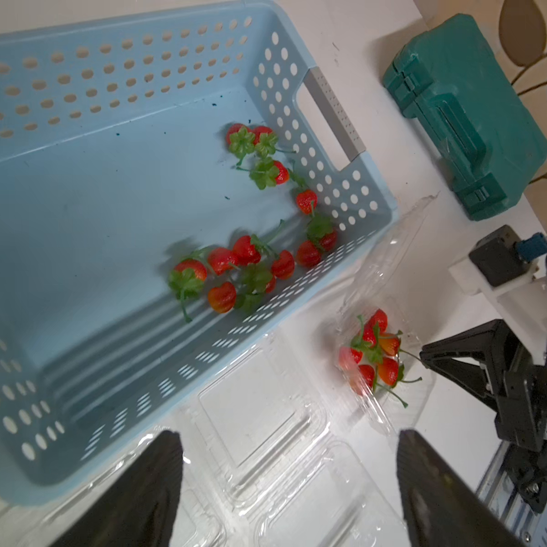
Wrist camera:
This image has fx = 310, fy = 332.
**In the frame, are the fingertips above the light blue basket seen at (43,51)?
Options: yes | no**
no

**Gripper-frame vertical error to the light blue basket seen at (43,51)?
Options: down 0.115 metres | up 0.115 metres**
up 0.115 metres

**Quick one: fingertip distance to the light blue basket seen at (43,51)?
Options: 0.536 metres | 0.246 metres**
0.246 metres

